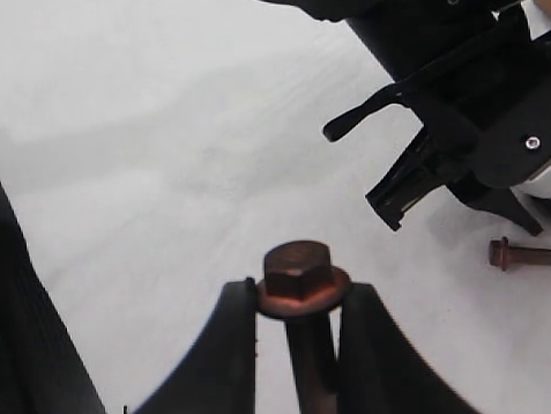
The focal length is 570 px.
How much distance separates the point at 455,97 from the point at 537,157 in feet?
0.141

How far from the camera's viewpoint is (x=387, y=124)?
408 millimetres

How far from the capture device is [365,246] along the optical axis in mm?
384

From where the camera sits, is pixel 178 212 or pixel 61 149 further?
pixel 61 149

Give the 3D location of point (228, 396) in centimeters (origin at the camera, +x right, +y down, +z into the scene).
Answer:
(-0.6, 2.6, 8.1)

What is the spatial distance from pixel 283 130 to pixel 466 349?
200 millimetres

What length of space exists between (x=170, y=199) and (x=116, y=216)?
47 millimetres

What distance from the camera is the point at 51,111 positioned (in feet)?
1.694

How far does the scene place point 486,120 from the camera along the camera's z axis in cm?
20.9

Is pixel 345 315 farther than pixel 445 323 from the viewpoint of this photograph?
No

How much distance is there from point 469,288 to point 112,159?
0.296 metres

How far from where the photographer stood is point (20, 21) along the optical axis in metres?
0.572

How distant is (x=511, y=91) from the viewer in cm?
20.5

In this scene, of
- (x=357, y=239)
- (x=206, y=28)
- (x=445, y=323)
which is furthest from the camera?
(x=206, y=28)

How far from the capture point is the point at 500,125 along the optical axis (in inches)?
7.92

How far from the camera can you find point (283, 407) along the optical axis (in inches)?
14.32

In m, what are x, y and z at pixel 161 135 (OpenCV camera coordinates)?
(-0.094, -0.059, 0.469)

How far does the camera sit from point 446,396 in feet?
0.266

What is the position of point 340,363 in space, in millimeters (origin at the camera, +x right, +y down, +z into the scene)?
(11, 26, 97)

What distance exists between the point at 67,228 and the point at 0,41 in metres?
0.238

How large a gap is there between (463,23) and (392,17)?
0.026 meters

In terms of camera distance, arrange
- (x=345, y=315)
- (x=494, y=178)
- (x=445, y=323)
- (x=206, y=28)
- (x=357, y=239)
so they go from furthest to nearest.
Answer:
(x=206, y=28), (x=357, y=239), (x=445, y=323), (x=494, y=178), (x=345, y=315)
